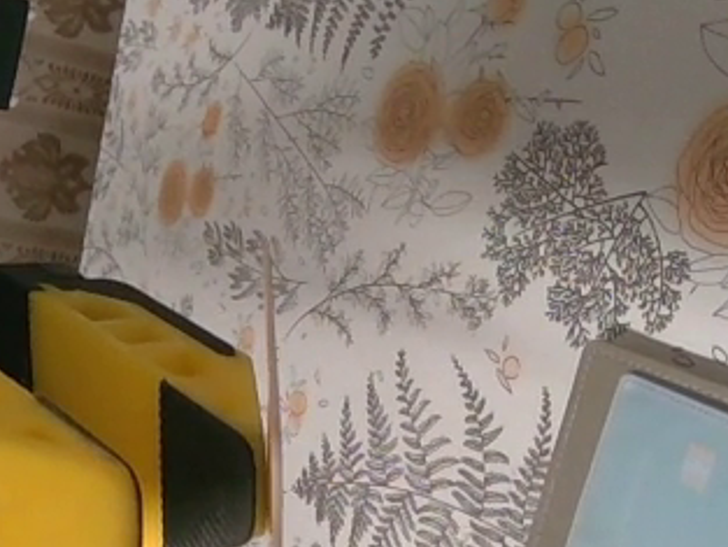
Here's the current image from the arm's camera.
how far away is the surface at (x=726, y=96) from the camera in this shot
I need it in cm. 25.2
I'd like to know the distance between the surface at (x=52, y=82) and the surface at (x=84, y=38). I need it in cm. 4.3
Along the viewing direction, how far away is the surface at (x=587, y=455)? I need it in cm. 25.7
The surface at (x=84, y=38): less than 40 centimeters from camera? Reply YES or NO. NO
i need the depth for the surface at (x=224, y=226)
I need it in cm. 47.3
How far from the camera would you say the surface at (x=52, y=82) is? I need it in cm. 69.0
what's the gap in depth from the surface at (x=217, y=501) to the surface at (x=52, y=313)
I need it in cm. 2.8
